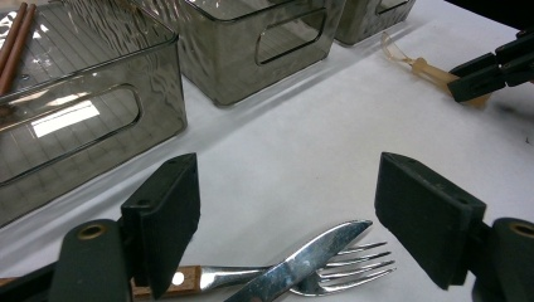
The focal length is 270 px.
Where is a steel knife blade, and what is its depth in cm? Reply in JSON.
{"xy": [302, 261], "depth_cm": 15.7}
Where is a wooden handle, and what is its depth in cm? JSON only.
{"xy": [185, 279], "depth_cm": 13.8}
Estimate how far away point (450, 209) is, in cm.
6.8
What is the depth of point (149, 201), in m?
0.069
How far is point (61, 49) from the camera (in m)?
0.256
